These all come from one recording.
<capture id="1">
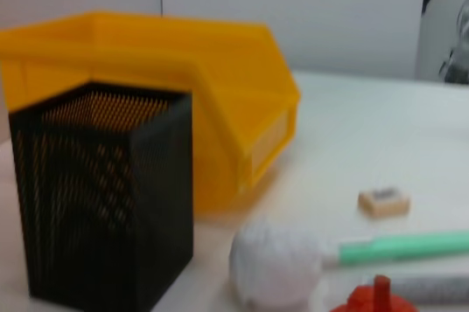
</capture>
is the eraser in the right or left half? right
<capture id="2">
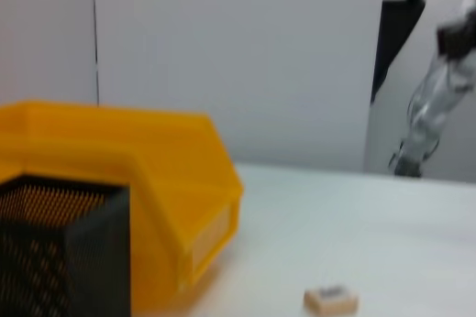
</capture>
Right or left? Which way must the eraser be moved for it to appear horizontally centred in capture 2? left
